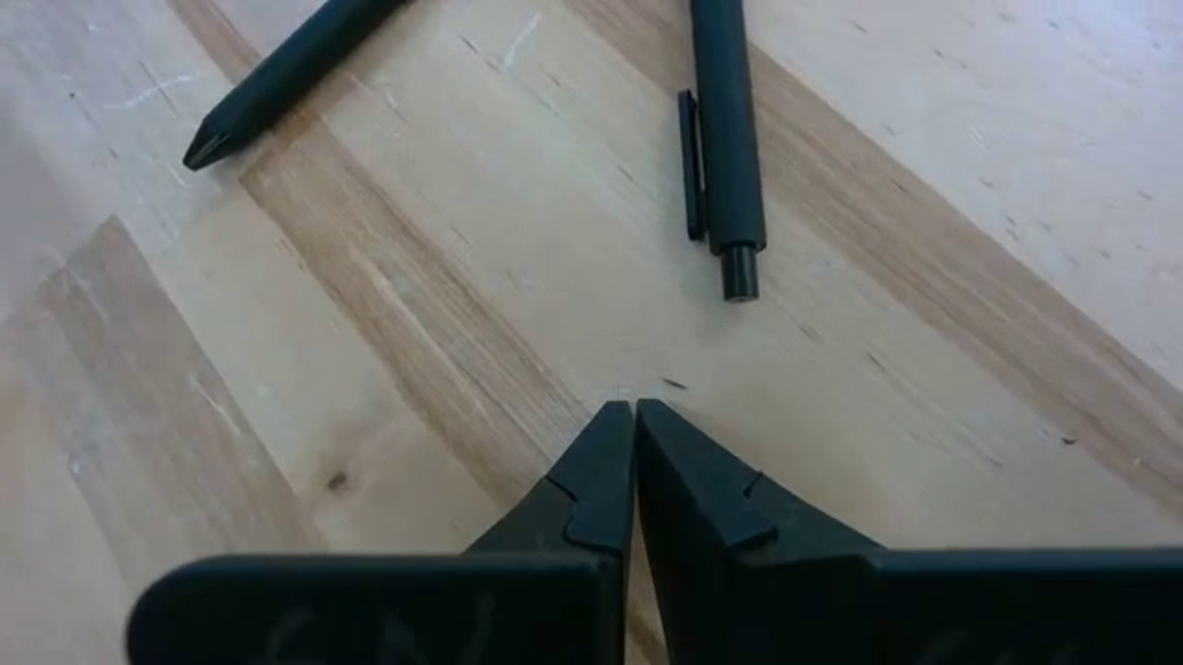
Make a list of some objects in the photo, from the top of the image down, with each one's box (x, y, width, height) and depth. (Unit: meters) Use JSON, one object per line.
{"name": "black pen", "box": [183, 0, 222, 170], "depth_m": 0.137}
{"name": "black pen", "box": [678, 0, 89, 301], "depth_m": 0.110}

